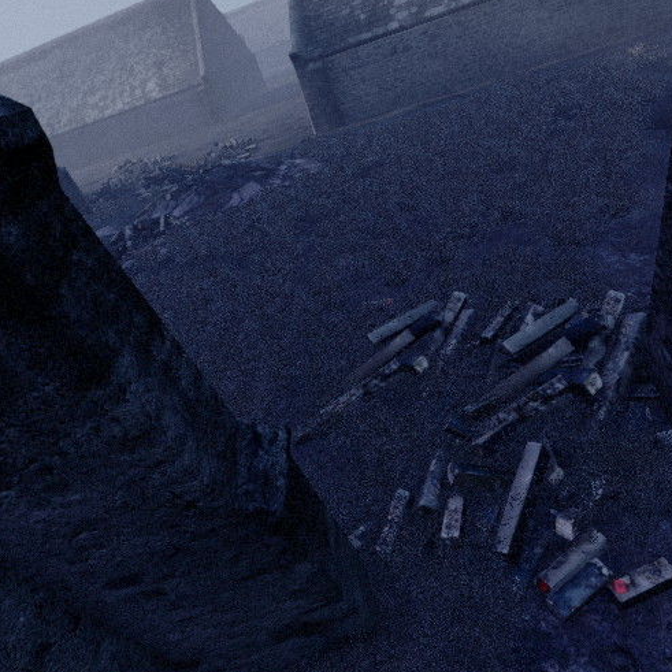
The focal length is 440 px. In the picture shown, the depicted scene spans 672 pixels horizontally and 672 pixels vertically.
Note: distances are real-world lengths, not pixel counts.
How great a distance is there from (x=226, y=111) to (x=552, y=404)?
40.5m

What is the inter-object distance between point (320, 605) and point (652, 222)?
775 cm

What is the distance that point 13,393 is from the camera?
1.64 metres

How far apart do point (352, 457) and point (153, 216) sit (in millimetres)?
15346

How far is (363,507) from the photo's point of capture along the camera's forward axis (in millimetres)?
4215

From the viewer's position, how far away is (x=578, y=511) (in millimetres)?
3606

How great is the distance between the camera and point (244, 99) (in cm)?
4328

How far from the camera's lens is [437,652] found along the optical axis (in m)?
2.98

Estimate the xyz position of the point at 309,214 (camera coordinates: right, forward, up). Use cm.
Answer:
(-68, 1280, 341)

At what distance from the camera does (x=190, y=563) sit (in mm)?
2359

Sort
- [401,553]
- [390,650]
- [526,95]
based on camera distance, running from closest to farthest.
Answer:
1. [390,650]
2. [401,553]
3. [526,95]

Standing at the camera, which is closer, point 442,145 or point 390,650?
point 390,650

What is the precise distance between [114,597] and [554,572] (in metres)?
3.20

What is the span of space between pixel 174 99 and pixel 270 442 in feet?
138

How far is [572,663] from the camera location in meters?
2.94

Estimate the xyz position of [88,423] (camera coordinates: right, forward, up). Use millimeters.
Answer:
(-949, 1759, -346)

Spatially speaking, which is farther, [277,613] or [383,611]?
[383,611]

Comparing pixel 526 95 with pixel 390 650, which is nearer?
pixel 390 650

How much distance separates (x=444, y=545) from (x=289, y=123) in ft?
89.2

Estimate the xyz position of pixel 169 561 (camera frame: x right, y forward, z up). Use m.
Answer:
(-0.87, 2.32, -1.20)

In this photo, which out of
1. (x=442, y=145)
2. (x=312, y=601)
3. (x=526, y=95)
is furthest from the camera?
(x=526, y=95)

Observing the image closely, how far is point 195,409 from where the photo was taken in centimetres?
220

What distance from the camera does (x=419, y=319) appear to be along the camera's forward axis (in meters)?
6.45
